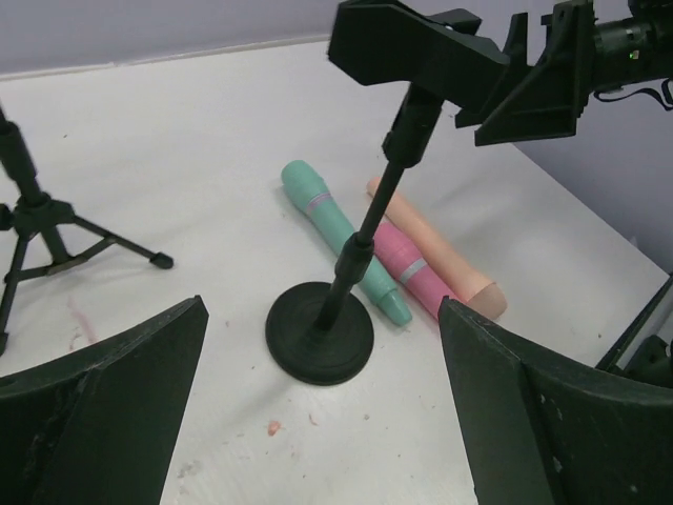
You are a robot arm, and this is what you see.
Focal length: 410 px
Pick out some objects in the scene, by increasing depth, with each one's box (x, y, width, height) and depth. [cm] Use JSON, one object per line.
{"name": "black tripod", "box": [0, 109, 174, 246], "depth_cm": 31.0}
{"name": "black stand", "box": [266, 84, 178, 301], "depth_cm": 39.9}
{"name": "black tripod", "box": [266, 0, 242, 385], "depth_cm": 39.9}
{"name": "beige cylinder", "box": [367, 178, 140, 143], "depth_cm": 45.1}
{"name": "pink bottle", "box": [374, 223, 83, 96], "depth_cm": 45.8}
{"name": "green bottle", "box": [282, 161, 130, 165], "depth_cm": 48.4}

